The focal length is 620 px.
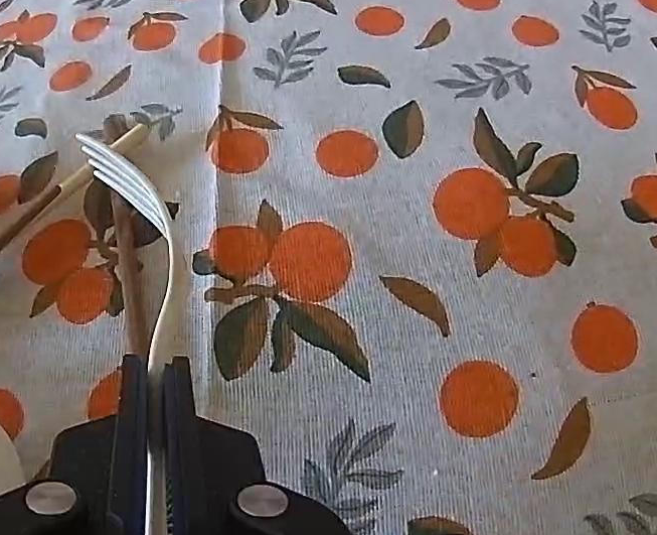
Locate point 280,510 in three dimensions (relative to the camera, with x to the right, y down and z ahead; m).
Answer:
(-0.005, 0.033, 0.081)

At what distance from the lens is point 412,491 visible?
0.146 m

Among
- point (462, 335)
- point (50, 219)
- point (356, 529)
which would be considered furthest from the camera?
point (50, 219)

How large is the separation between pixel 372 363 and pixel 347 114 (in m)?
0.096

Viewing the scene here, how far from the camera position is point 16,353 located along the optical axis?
6.83 inches

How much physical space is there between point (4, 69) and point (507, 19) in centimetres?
23.8

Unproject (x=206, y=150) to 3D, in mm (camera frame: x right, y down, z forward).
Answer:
(-43, -42, 216)

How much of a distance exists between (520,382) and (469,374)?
15mm

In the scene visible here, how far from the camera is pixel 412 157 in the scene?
20.5 cm

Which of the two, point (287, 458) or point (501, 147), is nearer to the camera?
point (287, 458)

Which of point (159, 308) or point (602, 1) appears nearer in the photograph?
point (159, 308)

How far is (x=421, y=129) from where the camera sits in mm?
212

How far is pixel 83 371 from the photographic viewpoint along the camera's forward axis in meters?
0.170

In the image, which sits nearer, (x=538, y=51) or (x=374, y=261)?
(x=374, y=261)

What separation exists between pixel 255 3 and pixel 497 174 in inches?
5.63

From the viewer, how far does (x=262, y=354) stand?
170 mm

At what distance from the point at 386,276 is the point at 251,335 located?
1.68 inches

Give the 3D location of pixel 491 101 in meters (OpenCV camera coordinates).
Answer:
(0.062, -0.058, 0.217)

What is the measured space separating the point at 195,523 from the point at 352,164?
0.146 meters

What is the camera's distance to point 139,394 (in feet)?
0.349

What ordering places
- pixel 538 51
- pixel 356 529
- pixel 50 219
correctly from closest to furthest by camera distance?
1. pixel 356 529
2. pixel 50 219
3. pixel 538 51

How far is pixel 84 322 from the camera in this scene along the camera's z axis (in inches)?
7.05

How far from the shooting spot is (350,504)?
0.146 m
